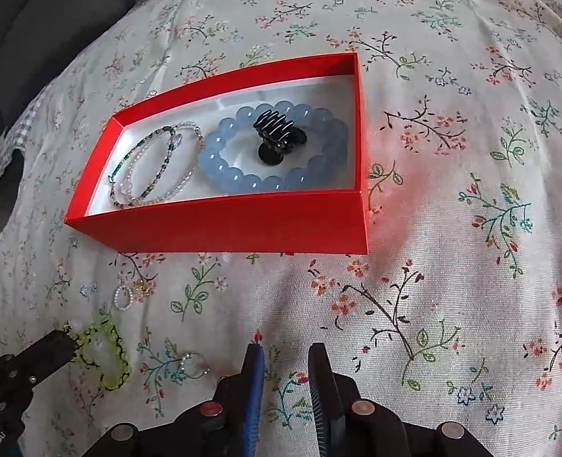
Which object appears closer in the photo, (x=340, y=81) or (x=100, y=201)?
(x=340, y=81)

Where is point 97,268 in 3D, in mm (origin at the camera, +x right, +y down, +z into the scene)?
(-149, 26, 203)

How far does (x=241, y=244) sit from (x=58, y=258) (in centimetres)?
21.2

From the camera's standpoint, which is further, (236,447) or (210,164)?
(210,164)

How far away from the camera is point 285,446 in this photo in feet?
0.368

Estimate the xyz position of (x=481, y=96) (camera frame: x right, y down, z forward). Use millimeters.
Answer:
(135, -99, 155)

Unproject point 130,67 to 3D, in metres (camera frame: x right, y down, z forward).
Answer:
(-0.210, -0.239, 0.335)

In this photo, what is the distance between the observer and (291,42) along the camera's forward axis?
229mm

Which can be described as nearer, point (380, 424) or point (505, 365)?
point (380, 424)

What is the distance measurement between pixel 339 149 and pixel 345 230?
0.036 metres

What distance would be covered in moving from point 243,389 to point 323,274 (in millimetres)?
76

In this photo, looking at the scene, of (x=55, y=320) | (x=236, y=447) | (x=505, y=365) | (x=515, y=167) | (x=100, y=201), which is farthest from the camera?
(x=55, y=320)

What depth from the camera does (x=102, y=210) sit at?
172 mm

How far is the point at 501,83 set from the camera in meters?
0.153

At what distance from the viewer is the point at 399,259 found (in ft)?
0.432

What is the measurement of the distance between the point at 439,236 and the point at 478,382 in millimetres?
73

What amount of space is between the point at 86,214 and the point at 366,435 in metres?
0.199

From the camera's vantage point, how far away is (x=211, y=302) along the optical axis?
16.2 cm

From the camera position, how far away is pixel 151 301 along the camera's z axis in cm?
17.7

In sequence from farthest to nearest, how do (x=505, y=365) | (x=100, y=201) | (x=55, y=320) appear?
(x=55, y=320) → (x=100, y=201) → (x=505, y=365)

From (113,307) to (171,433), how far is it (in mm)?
158

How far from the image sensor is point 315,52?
21.5 cm

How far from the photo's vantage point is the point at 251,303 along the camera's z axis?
6.01 inches
